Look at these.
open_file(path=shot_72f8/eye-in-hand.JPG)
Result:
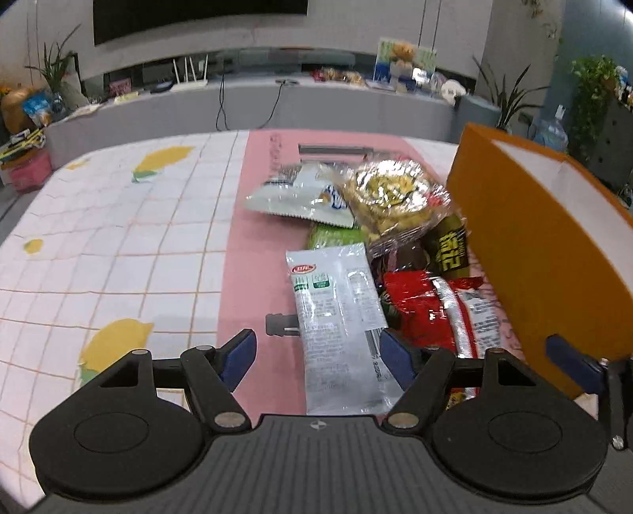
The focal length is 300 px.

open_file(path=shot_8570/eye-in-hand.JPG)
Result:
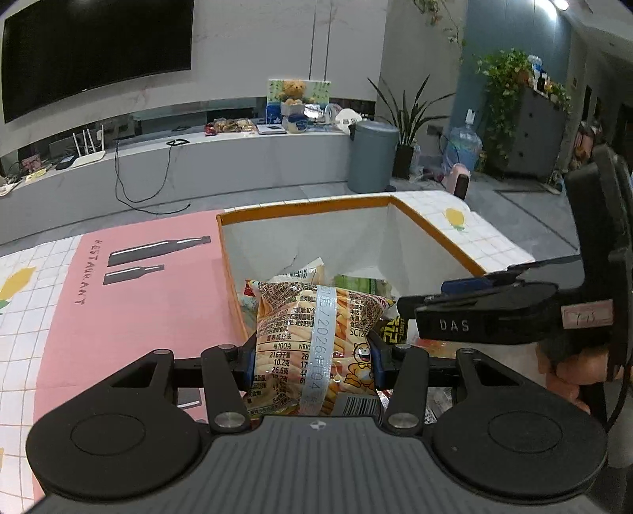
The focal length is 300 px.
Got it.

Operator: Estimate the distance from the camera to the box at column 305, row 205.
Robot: 31.4cm
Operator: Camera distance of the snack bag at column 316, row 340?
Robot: 11.6cm
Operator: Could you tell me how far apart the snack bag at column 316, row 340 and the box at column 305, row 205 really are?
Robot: 22.1cm
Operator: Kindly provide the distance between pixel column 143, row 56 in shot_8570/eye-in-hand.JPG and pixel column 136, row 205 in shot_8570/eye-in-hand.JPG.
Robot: 81.3cm
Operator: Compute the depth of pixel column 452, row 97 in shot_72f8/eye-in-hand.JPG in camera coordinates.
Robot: 138.9cm
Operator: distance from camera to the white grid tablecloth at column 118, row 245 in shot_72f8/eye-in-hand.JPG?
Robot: 25.9cm
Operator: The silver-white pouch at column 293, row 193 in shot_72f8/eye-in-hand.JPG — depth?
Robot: 26.5cm
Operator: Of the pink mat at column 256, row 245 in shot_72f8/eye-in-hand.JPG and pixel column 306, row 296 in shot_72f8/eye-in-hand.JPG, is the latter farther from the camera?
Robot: no
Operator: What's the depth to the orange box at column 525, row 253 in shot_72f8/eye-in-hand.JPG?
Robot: 20.8cm
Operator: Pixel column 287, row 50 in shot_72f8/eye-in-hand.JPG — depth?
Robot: 134.8cm
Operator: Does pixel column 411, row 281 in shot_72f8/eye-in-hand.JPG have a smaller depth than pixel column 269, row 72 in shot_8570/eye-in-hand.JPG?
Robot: yes
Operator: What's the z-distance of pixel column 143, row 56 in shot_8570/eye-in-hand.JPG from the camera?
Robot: 101.5cm
